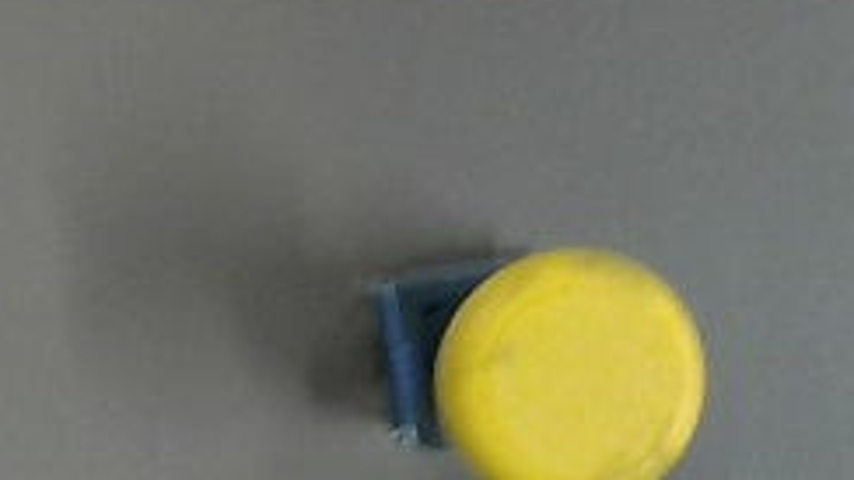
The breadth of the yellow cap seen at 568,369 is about 3.8 cm.
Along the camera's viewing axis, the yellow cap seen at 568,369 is 23.3 cm out.
